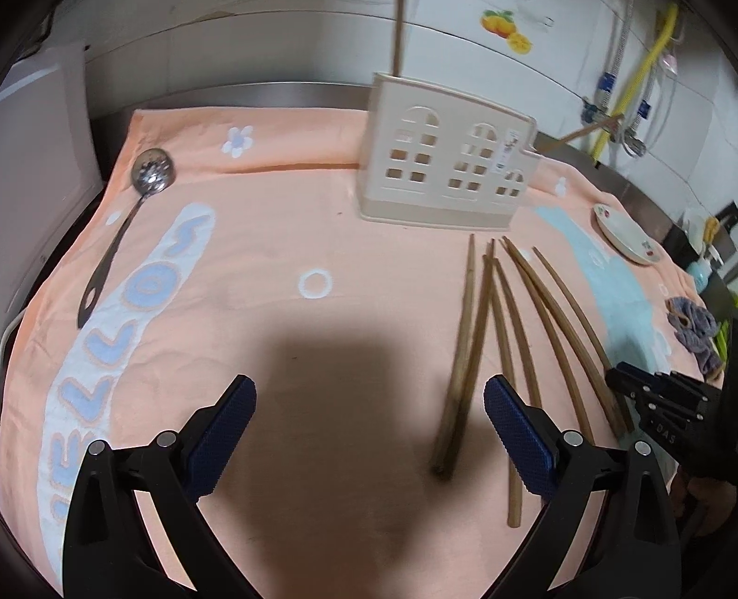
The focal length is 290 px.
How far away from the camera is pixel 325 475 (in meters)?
0.124

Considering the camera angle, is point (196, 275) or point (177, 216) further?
point (177, 216)

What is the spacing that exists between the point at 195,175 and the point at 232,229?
5.72 inches

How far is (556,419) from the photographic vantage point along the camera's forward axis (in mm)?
160

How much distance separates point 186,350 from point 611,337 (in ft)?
1.262

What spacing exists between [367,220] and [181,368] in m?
0.210

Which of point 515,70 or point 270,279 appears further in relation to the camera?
point 515,70

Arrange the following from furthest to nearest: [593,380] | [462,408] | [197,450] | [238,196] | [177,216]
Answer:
1. [238,196]
2. [177,216]
3. [593,380]
4. [462,408]
5. [197,450]

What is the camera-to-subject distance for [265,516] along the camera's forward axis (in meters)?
0.103

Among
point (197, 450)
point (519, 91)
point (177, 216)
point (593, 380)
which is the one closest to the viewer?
point (197, 450)

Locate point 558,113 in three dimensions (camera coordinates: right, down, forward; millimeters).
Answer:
(343, -338, 353)

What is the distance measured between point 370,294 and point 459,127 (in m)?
0.164

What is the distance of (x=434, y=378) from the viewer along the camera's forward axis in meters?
0.173

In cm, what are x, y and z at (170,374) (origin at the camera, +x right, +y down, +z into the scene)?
(-12.1, 4.6, 14.1)

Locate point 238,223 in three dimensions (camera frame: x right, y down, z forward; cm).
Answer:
(-12.3, -7.1, 24.5)

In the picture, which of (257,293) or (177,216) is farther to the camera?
(177,216)

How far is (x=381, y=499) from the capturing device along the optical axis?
119 mm

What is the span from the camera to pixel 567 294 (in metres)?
0.254

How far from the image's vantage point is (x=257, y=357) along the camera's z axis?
0.162m

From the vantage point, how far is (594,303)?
25.8 centimetres

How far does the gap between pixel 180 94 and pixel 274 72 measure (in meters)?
0.130

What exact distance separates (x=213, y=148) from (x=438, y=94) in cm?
27.9

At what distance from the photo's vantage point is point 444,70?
30.2cm
